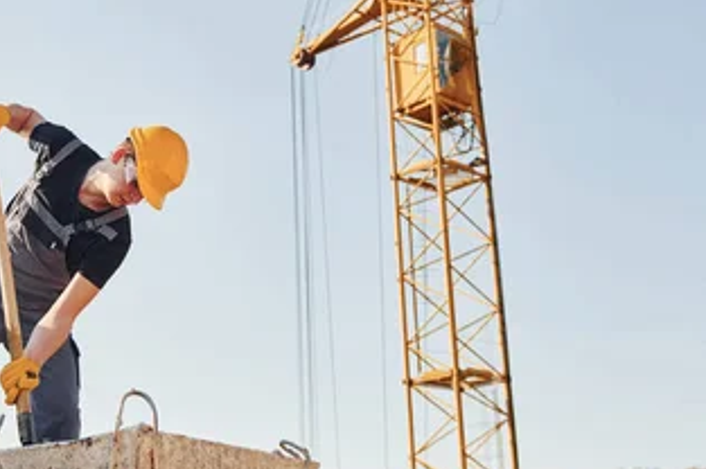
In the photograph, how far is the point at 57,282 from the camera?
126 inches

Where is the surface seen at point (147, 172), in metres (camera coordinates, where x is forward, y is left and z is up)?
(2.95, 0.61, 0.19)

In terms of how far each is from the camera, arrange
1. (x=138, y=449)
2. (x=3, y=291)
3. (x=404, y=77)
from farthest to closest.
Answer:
1. (x=404, y=77)
2. (x=3, y=291)
3. (x=138, y=449)

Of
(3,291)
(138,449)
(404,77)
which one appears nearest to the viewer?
(138,449)

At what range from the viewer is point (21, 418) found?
2874 millimetres

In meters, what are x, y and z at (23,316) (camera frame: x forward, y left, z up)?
(3.20, 1.07, -0.27)

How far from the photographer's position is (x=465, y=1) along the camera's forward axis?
18246 millimetres

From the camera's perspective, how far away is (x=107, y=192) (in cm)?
300

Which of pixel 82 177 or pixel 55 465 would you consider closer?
pixel 55 465

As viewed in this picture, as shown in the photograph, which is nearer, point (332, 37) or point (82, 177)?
point (82, 177)

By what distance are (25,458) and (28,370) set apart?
0.45m

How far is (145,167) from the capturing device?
294 centimetres

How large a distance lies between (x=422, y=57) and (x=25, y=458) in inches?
596

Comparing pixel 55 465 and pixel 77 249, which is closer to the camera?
pixel 55 465

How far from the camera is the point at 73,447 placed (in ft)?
7.66

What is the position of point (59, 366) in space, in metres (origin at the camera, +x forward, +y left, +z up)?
(3.22, 0.96, -0.43)

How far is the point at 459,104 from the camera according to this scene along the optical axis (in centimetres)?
1731

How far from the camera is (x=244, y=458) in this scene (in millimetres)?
2540

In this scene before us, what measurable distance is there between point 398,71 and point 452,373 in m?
5.35

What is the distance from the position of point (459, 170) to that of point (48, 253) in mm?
14362

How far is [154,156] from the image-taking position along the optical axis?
2.96m

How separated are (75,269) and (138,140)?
0.48 m

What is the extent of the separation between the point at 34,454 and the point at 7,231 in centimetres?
98
